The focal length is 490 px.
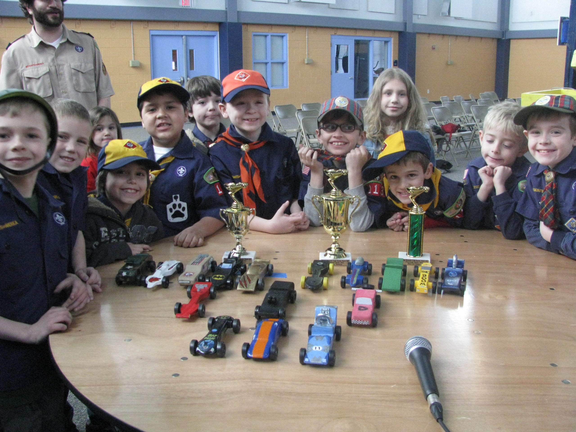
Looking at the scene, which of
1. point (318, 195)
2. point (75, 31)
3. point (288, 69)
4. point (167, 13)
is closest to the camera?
point (318, 195)

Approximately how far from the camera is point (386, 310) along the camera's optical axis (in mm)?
1335

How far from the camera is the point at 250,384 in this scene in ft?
3.26

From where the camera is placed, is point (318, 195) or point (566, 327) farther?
point (318, 195)

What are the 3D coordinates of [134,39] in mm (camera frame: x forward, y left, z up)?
(10531, 3272, 3772)

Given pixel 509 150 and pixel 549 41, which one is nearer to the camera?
pixel 509 150

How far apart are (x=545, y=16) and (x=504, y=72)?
90.4 inches

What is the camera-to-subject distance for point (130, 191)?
6.77ft

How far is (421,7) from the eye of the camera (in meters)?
15.1

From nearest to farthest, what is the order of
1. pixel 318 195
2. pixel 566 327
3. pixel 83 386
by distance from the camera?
pixel 83 386, pixel 566 327, pixel 318 195

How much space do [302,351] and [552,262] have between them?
3.64 ft

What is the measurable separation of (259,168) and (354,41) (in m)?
12.7

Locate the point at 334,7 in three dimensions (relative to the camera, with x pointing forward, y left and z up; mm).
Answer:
(13242, -1261, 5614)

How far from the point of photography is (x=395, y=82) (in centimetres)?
283

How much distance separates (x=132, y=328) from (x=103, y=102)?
303 centimetres

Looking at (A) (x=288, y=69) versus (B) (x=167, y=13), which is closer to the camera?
(B) (x=167, y=13)

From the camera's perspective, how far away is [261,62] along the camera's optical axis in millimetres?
12391

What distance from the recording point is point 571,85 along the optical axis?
5016 mm

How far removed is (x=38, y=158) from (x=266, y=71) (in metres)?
11.7

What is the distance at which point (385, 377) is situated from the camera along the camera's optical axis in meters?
1.01

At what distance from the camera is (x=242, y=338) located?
3.88 feet

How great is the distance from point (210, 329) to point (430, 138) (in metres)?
2.15

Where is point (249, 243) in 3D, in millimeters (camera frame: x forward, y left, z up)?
(1980, 153, -111)
